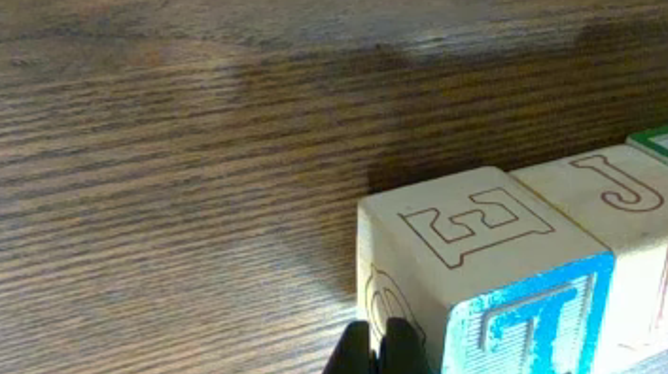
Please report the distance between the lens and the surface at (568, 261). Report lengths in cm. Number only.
9.0
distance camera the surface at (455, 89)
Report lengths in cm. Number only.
10.8
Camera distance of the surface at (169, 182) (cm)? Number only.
10.0
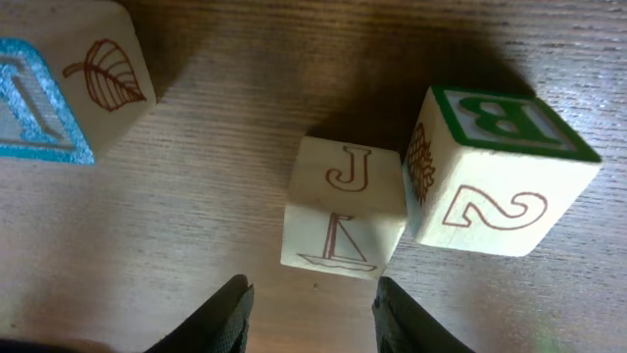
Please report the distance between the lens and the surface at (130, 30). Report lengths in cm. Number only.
8.2
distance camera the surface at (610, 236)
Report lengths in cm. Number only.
11.0
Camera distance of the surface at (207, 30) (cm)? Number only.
8.3
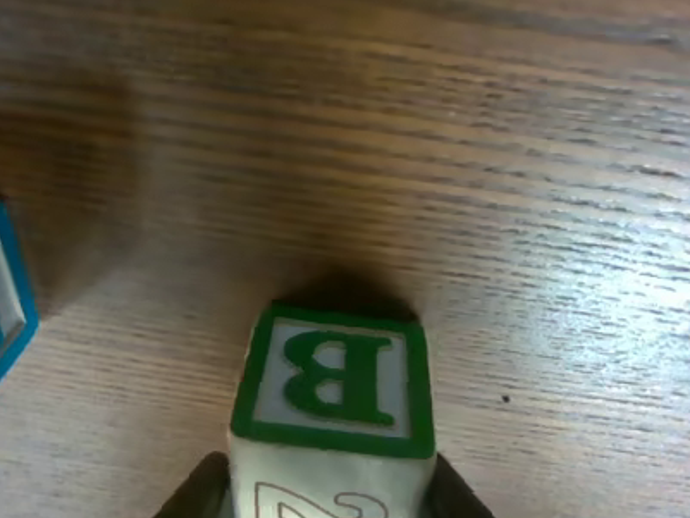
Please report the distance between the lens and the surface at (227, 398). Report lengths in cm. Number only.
11.5
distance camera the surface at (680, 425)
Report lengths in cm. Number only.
11.0
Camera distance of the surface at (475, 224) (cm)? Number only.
8.8
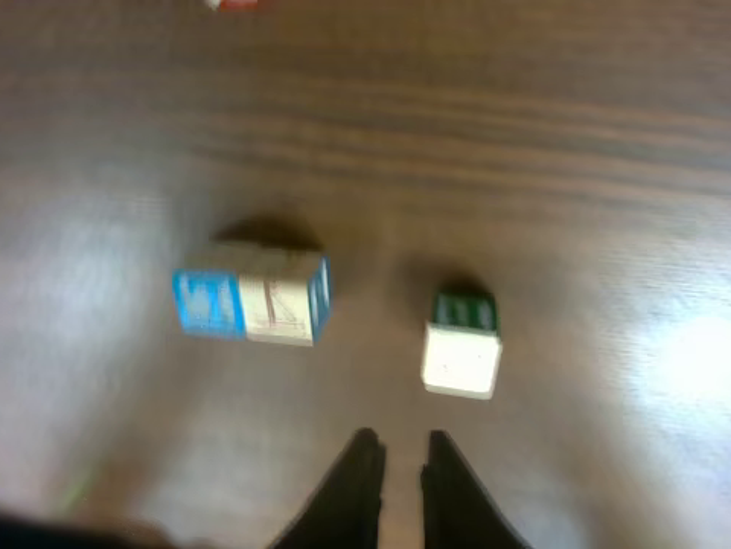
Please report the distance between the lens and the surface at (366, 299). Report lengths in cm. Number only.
23.7
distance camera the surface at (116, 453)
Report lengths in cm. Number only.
34.4
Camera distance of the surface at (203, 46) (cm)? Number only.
19.6
